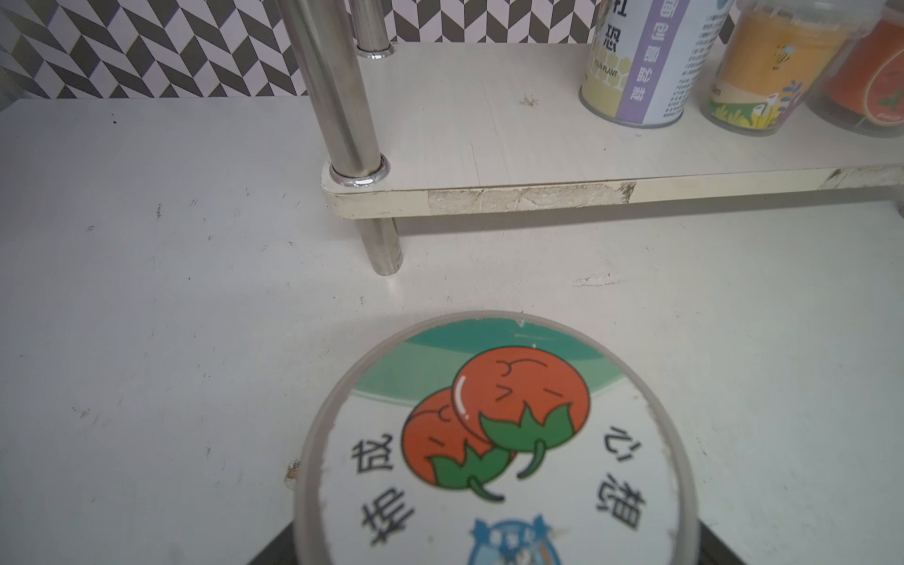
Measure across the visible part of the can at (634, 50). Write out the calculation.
Real size: about 6.6 cm
Opposite edges: (593, 40), (701, 68)
Apparent size = sqrt((701 - 593)^2 + (68 - 40)^2) = 112 px
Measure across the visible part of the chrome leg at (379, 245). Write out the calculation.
Real size: about 2.1 cm
Opposite edges: (365, 249), (398, 241)
Apparent size = sqrt((398 - 365)^2 + (249 - 241)^2) = 34 px
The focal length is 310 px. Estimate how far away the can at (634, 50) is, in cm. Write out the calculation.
Distance = focal length * real size / apparent size = 310 * 6.6 / 112 = 18.3 cm
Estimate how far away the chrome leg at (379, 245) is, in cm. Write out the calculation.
Distance = focal length * real size / apparent size = 310 * 2.1 / 34 = 19.1 cm
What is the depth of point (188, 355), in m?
0.178
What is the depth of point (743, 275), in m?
0.232
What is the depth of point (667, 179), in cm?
18.0
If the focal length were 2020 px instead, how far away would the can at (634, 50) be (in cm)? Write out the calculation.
Distance = focal length * real size / apparent size = 2020 * 6.6 / 112 = 119.0 cm
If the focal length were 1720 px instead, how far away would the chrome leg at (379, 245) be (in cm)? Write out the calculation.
Distance = focal length * real size / apparent size = 1720 * 2.1 / 34 = 106.2 cm
